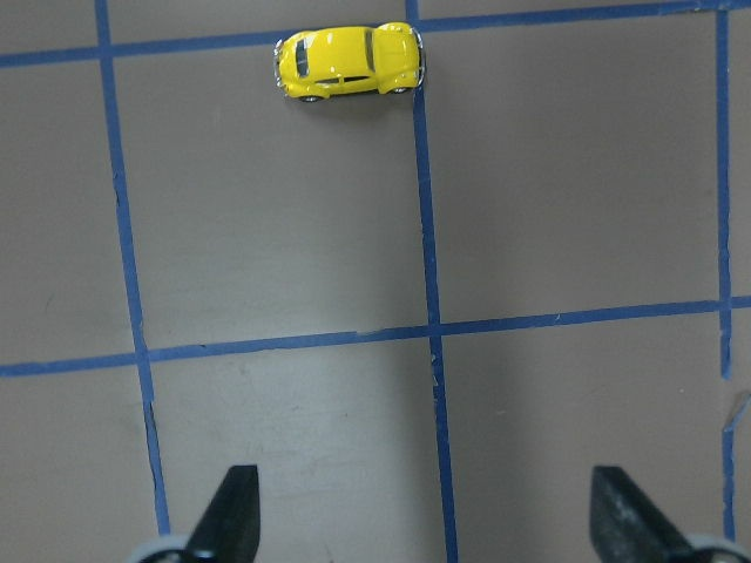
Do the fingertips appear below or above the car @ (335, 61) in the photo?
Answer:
below
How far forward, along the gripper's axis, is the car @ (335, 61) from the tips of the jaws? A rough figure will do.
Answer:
26 cm
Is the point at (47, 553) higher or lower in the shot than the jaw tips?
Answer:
lower
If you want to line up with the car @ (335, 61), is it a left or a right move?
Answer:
left
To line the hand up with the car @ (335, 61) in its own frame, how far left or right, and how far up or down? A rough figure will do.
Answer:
left: 5 cm / up: 19 cm
